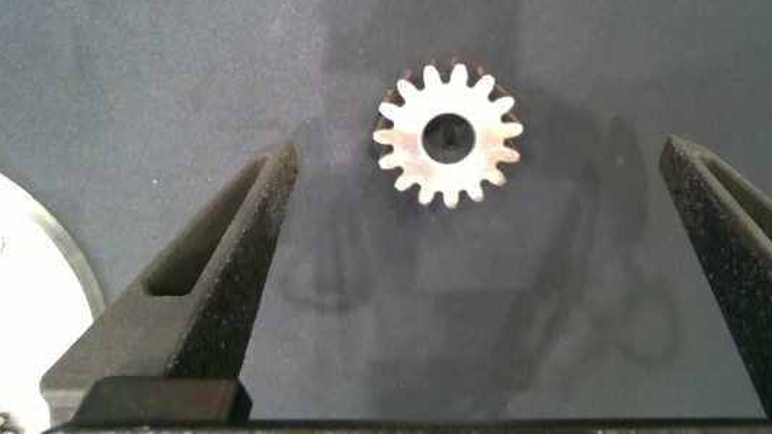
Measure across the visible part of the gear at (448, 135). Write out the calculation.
Real size ≈ 3.7 cm
Opposite edges: (379, 127), (507, 142)
Size in the image = √((507 − 379)² + (142 − 127)²) = 129 px
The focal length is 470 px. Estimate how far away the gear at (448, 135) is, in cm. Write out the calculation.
Depth = focal length × real size ÷ size in the image = 470 × 3.7 ÷ 129 = 13.5 cm
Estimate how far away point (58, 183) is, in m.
0.17
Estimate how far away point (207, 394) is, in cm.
6.2
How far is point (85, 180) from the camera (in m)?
0.16
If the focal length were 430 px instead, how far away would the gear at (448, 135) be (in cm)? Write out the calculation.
Depth = focal length × real size ÷ size in the image = 430 × 3.7 ÷ 129 = 12.3 cm
